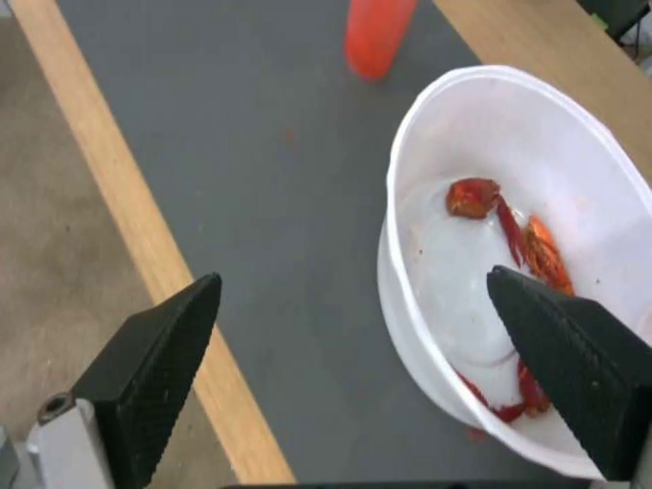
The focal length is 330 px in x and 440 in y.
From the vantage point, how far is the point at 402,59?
40.1 centimetres

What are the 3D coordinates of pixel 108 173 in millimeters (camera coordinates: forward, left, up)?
(280, 188, 48)

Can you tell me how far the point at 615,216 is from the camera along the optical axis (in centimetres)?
29.0

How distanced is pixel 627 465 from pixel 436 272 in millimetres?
248

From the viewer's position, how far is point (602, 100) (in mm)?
470

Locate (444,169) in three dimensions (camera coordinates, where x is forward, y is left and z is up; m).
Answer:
(0.337, -0.121, 0.060)

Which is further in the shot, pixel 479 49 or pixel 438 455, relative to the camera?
pixel 479 49

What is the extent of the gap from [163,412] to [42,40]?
1.173ft

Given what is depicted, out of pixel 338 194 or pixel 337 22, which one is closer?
pixel 338 194

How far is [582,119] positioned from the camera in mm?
291

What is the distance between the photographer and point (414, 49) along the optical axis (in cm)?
41.1

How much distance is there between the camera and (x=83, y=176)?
1072 millimetres

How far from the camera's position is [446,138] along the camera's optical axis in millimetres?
314

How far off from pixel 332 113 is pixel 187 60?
6.03 inches

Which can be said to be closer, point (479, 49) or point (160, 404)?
point (160, 404)

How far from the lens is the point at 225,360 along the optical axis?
25.7 centimetres

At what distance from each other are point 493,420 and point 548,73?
1.422ft

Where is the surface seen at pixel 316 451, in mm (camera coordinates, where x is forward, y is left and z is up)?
(250, 8, -117)

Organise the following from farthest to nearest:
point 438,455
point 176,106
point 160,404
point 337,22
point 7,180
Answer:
point 7,180
point 337,22
point 176,106
point 438,455
point 160,404

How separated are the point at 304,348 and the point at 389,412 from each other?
0.08 meters

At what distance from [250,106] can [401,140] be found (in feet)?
0.55

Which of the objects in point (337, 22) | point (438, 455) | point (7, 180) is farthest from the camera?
point (7, 180)

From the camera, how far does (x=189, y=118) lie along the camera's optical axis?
0.31m
